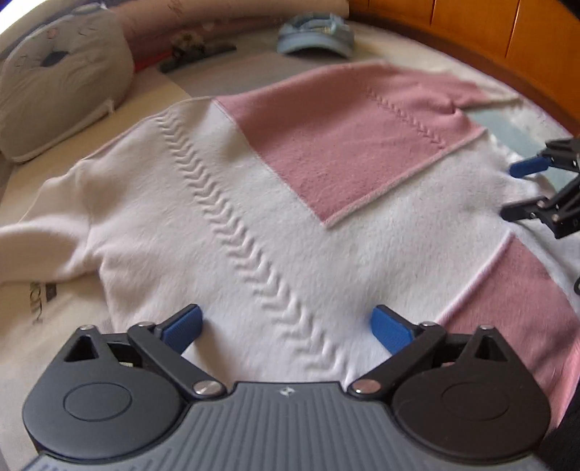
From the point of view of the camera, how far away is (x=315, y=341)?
0.137 metres

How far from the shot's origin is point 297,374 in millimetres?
127

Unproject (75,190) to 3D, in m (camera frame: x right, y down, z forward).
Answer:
(-0.203, -0.052, 0.197)

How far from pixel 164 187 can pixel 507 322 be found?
28.5 cm

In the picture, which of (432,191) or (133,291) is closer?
(133,291)

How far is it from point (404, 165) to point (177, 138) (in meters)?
0.211

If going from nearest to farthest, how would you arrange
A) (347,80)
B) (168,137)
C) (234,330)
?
1. (234,330)
2. (168,137)
3. (347,80)

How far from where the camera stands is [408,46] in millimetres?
538

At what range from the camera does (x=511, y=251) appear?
0.165m

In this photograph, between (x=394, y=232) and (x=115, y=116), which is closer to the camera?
(x=394, y=232)

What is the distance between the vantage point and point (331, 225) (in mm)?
182

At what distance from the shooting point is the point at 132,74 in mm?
353

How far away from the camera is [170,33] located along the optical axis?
467 millimetres

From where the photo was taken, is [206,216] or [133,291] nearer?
[133,291]

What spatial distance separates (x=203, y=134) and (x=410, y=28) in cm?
83.1

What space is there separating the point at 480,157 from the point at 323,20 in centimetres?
47.5

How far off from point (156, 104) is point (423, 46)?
2.475 feet

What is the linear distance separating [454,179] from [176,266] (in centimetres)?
24.5

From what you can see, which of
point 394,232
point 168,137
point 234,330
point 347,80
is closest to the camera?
point 234,330

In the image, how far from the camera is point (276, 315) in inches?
5.81

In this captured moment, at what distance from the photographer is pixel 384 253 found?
0.168 metres

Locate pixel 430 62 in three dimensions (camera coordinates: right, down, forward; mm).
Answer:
(335, -425, 456)

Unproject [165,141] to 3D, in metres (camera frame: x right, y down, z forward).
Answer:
(-0.115, -0.098, 0.225)
